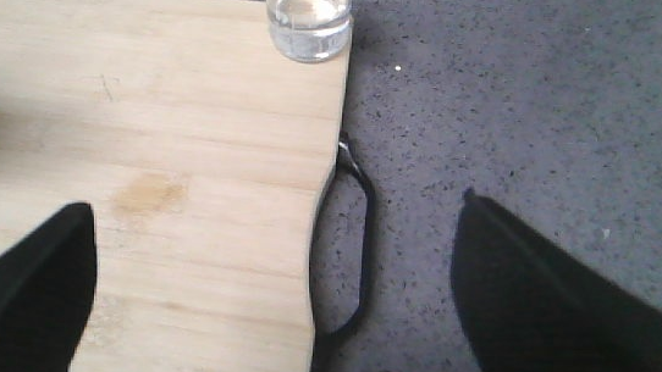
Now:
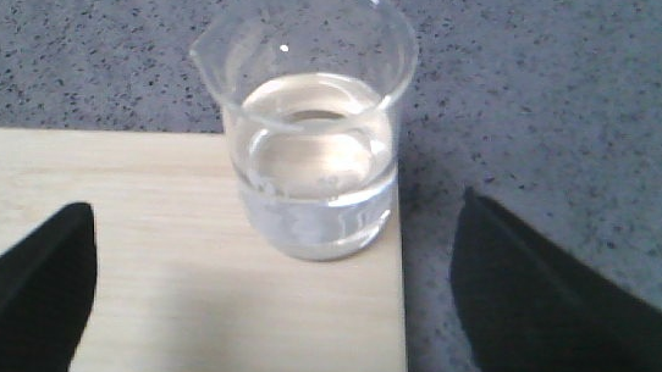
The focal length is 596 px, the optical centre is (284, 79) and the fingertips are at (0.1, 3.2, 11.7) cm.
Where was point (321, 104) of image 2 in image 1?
out of view
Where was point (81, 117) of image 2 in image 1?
out of view
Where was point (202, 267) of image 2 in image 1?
[248, 62]
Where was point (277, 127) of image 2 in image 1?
out of view
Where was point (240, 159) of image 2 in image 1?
[272, 6]
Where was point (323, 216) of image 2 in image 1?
[310, 40]
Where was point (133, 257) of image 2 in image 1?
[214, 55]
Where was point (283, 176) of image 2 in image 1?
[292, 18]
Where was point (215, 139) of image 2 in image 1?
[254, 3]
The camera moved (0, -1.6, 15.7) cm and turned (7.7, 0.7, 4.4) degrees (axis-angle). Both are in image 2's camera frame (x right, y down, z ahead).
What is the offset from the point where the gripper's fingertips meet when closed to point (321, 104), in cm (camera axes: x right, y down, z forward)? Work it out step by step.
In image 1: out of view, so can't triangulate
Depth by eye: about 13.3 cm
Right of the camera = (x - centre x) * depth / focal length = (321 - 284) * 13.3 / 596 = 0.8 cm
Down from the camera = (y - centre y) * depth / focal length = (104 - 79) * 13.3 / 596 = 0.6 cm
From the fingertips = (right, down, depth) - fingertips = (0.8, 0.6, 13.3) - (0.1, 3.2, 11.7) = (0.7, -2.6, 1.6) cm
Would the fingertips close on that exact spot? no
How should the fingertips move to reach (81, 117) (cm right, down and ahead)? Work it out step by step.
In image 1: out of view, so can't triangulate
Depth by eye: about 23.0 cm
Right of the camera = (x - centre x) * depth / focal length = (81 - 284) * 23.0 / 596 = -7.8 cm
Down from the camera = (y - centre y) * depth / focal length = (117 - 79) * 23.0 / 596 = 1.5 cm
From the fingertips = (right, down, depth) - fingertips = (-7.8, 1.5, 23.0) - (0.1, 3.2, 11.7) = (-7.9, -1.7, 11.3) cm
Would the fingertips close on that exact spot? no
